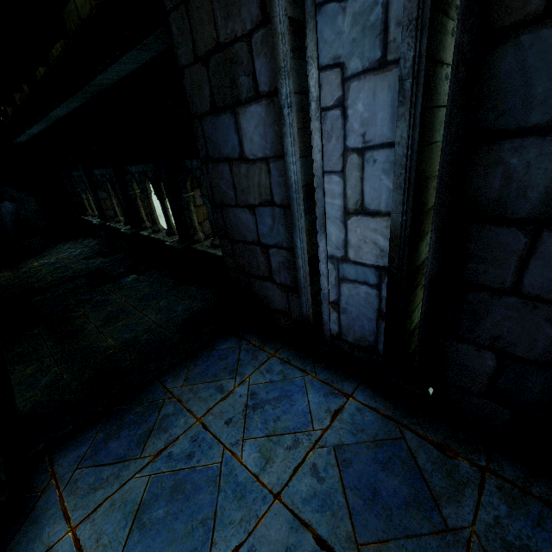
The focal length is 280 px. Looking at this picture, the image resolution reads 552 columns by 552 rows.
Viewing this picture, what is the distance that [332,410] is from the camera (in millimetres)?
2539

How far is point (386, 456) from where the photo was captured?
7.00 feet

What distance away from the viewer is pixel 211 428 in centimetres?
254

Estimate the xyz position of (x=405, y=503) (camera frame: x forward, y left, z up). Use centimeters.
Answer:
(186, -87, -153)

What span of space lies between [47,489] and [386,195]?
3525 mm

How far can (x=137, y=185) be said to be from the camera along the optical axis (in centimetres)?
843

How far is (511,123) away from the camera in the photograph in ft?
4.67

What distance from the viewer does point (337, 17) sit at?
1.76 meters

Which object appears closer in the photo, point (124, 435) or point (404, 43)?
point (404, 43)

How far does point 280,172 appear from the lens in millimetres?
2543

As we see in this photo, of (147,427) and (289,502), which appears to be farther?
(147,427)

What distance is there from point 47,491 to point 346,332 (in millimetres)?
2862

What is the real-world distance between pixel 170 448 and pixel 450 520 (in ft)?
7.00

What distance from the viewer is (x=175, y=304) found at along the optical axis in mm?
6570

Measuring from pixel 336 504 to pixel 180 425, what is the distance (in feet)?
4.92

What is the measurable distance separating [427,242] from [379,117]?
3.86ft

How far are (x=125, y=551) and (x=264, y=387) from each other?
1.52 m

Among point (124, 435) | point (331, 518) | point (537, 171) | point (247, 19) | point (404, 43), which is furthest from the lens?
point (124, 435)

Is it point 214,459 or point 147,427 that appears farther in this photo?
point 147,427

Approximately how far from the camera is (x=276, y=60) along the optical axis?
6.96 feet

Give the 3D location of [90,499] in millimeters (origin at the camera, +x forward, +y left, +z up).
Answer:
(2121, 1422, -1720)

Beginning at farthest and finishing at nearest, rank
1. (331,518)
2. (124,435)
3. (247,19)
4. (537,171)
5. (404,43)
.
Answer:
1. (124,435)
2. (247,19)
3. (331,518)
4. (404,43)
5. (537,171)

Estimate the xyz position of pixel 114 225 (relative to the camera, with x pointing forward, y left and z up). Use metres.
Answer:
(10.91, 6.39, 1.99)
